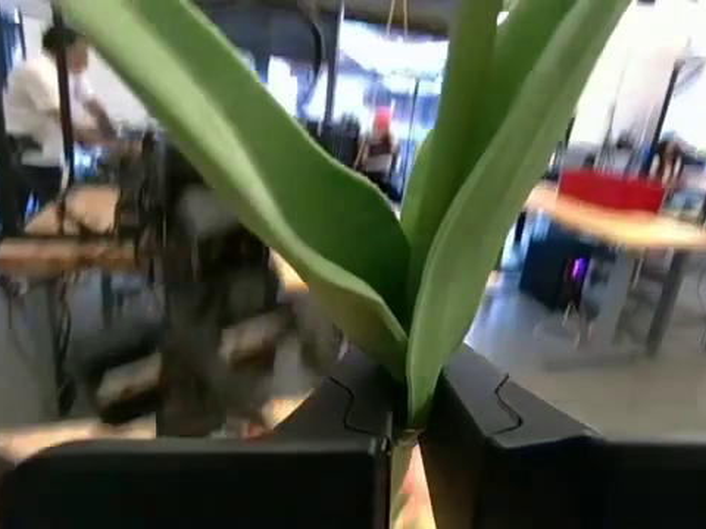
Question: Find the depth of the spot at pixel 577,343. [meters]
Answer: 2.99 metres

Question: Quick one: the spot at pixel 52,440 nearer the lens than the spot at pixel 694,425?
Answer: Yes

Question: From where this photo was taken, how far away is the spot at pixel 493,316? [meters]
Answer: 3.30 metres

